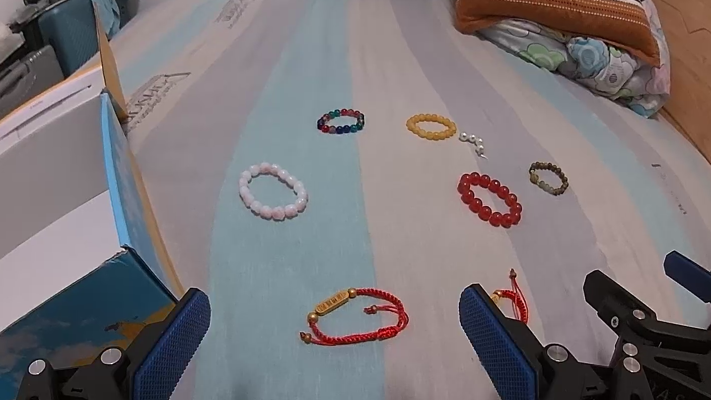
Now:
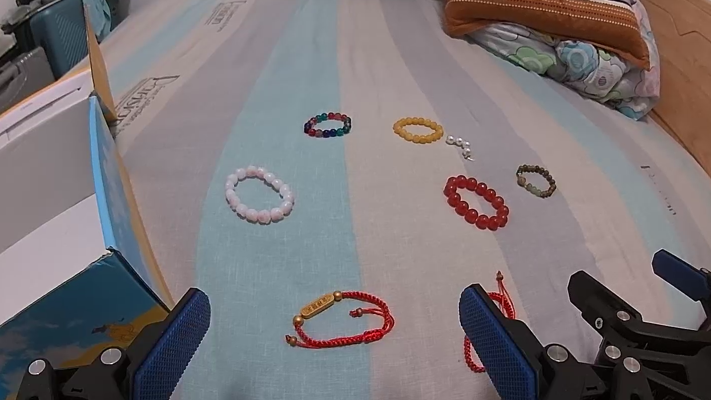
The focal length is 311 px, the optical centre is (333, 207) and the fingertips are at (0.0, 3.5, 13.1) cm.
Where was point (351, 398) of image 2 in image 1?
[364, 397]
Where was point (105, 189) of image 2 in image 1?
[119, 187]
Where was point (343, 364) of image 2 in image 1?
[357, 363]
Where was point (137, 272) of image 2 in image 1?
[152, 270]
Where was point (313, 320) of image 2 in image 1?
[328, 317]
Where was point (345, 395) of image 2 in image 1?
[359, 393]
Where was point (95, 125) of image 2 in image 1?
[107, 123]
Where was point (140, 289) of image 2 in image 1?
[154, 287]
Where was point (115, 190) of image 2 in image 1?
[128, 188]
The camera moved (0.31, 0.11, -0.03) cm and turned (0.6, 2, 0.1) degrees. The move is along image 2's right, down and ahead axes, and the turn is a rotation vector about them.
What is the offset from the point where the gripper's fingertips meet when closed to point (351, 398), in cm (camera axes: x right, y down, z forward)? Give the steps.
Match in image 1: (364, 397)
Lens distortion: too large to triangulate
Depth ≈ 19.1 cm
Right of the camera ≈ 1.3 cm
Down from the camera ≈ 13.6 cm
From the fingertips = (right, down, depth) − fingertips = (1.3, 13.6, 19.1) − (0.0, 3.5, 13.1) = (1.3, 10.1, 6.0) cm
Would closing now pinch that exact spot? no
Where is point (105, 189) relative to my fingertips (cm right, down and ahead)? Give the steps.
Match in image 1: (119, 187)
Lens distortion: too large to triangulate
Depth ≈ 16.3 cm
Right of the camera ≈ -14.9 cm
Down from the camera ≈ -1.2 cm
From the fingertips = (right, down, depth) − fingertips = (-14.9, -1.2, 16.3) − (0.0, 3.5, 13.1) = (-14.9, -4.7, 3.2) cm
Would closing now pinch that exact spot? no
